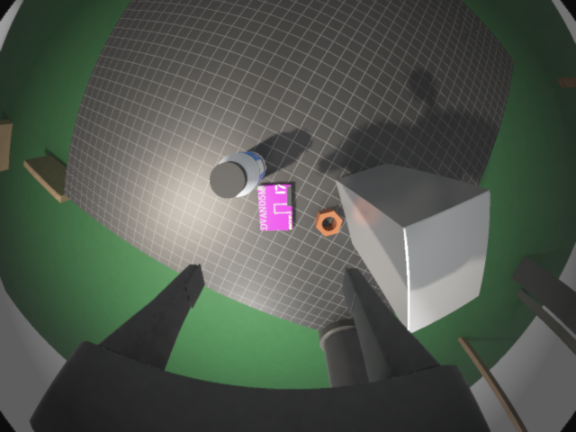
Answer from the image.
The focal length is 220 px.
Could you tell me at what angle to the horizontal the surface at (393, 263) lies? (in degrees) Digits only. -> 90
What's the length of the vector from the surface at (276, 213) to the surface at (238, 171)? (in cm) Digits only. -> 12.8
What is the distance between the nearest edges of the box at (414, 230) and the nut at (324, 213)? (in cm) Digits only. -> 0.8
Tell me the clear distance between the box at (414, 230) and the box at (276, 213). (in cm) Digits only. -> 6.0
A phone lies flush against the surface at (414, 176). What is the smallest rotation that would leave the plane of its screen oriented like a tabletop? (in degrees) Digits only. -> 90
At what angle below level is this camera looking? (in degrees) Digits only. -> 72
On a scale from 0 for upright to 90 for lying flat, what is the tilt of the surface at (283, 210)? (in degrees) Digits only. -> 90
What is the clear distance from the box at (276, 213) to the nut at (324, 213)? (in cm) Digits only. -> 3.2
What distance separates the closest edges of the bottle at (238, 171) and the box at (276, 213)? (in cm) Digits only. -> 0.5
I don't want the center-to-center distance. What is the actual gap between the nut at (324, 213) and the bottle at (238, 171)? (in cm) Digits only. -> 9.0
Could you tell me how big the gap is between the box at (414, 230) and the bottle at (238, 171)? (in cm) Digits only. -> 9.4
